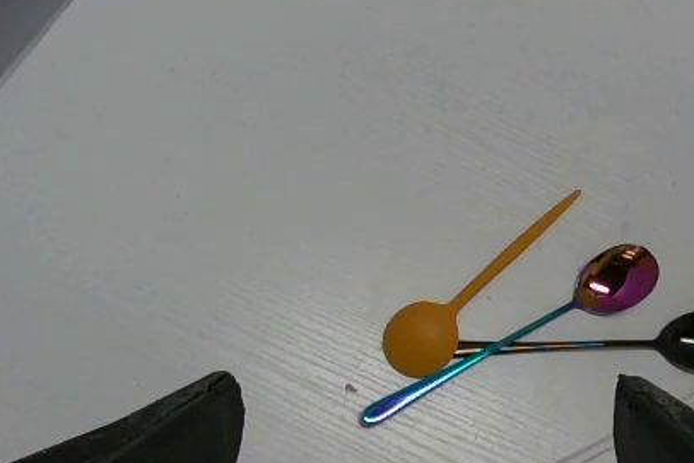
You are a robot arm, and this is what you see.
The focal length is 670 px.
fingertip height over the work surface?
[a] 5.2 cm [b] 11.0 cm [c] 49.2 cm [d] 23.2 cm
d

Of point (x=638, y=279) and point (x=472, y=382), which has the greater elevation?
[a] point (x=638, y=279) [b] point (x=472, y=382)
a

